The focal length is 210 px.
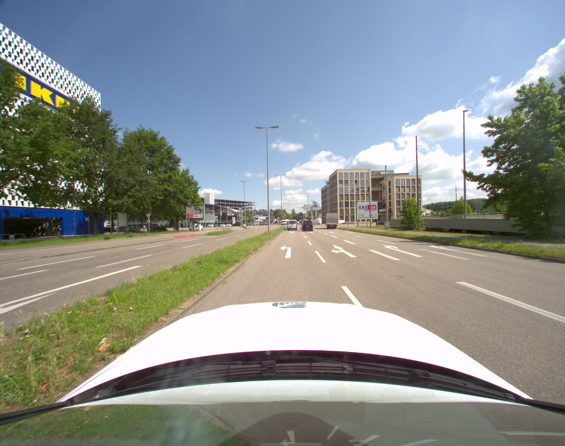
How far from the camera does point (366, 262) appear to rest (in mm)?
7782

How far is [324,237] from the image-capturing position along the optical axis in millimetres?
19957

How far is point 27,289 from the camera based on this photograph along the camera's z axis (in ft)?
17.7

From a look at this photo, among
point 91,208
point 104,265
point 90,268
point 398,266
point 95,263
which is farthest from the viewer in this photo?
point 91,208

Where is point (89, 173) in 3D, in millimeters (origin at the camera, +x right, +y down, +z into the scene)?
(-22246, -5337, 23890)

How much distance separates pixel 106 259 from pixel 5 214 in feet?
113

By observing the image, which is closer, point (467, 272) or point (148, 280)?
point (148, 280)

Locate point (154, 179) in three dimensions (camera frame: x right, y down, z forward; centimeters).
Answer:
(-2303, -728, 3675)

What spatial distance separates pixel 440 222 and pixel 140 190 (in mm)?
41087

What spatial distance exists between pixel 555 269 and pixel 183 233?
41.5 meters

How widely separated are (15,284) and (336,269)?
30.1 ft

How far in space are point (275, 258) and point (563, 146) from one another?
18.3 m

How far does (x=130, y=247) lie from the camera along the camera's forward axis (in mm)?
17431

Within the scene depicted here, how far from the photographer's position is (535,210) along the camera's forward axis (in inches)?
575

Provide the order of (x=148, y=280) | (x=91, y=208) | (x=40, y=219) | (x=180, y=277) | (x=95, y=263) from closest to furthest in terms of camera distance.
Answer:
(x=148, y=280), (x=180, y=277), (x=95, y=263), (x=91, y=208), (x=40, y=219)

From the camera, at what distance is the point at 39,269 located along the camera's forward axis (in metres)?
8.27

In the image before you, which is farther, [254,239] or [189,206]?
[189,206]

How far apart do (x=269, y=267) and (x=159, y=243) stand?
1736 centimetres

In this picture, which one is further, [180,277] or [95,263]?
[95,263]

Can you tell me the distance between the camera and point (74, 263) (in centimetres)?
948

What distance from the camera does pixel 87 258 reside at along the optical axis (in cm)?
1105

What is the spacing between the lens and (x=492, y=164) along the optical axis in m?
15.2

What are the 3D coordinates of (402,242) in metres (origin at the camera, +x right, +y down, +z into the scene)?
(8.24, 1.42, 14.98)
